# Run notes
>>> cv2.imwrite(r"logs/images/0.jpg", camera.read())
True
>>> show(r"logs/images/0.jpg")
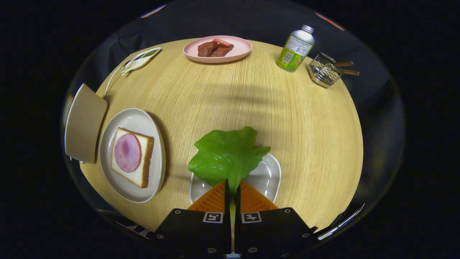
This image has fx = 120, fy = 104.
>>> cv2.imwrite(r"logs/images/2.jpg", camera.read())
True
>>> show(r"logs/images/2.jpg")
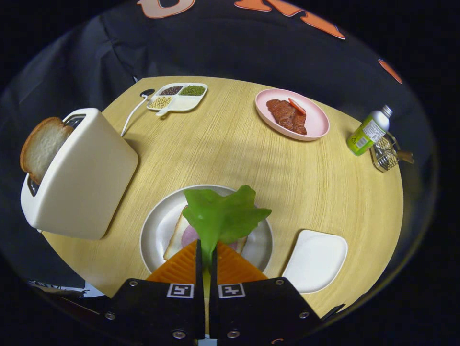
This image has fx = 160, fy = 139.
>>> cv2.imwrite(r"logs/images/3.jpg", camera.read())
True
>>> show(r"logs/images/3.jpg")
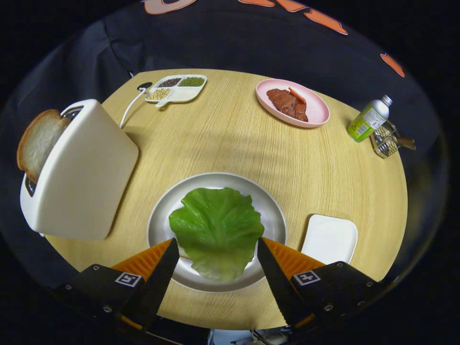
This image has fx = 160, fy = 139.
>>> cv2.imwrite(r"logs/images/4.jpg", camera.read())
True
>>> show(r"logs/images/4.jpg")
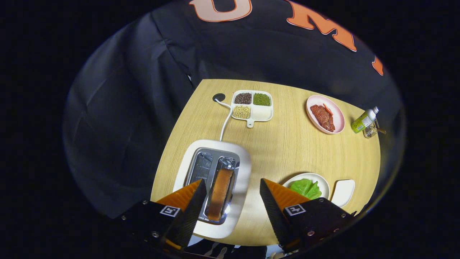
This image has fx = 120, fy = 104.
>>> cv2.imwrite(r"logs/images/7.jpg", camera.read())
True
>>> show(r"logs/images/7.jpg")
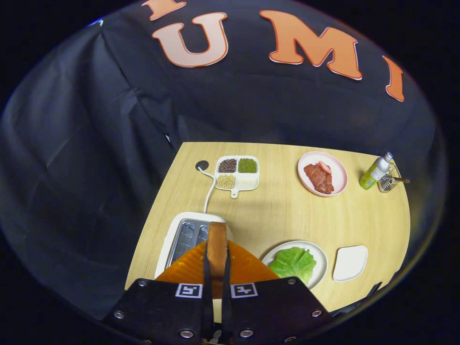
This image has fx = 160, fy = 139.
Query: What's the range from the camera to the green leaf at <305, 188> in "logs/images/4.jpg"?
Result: 26.0 centimeters
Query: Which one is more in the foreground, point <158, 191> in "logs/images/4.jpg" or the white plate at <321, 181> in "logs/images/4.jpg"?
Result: the white plate at <321, 181> in "logs/images/4.jpg"
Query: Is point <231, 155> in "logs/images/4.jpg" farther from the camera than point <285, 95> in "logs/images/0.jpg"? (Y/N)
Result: N
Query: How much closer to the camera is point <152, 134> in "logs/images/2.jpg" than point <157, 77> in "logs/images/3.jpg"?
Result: 9.9 centimeters
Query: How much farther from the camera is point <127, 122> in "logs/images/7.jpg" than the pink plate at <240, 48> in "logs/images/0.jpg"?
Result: 36.4 centimeters
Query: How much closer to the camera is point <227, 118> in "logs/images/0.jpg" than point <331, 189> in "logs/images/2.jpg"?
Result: 7.1 centimeters
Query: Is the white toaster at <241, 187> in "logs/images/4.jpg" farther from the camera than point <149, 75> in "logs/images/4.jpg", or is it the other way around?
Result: point <149, 75> in "logs/images/4.jpg"
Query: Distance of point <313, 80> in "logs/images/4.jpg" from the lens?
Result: 46.2 centimeters
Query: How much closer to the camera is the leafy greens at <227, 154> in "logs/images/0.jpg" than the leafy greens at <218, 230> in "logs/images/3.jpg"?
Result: 5.0 centimeters
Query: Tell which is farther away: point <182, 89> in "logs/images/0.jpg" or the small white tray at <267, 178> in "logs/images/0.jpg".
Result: point <182, 89> in "logs/images/0.jpg"
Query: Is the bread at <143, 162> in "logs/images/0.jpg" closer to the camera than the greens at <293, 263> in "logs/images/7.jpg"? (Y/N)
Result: Y
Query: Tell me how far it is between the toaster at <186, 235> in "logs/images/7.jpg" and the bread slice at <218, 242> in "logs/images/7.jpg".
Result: 21.2 centimeters
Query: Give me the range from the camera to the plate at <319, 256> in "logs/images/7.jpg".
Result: 32.6 centimeters
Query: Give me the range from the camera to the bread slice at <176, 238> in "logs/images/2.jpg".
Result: 20.1 centimeters
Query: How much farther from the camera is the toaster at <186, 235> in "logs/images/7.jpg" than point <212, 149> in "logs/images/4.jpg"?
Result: 9.1 centimeters
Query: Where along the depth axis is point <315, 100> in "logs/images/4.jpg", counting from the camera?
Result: 42.1 centimeters
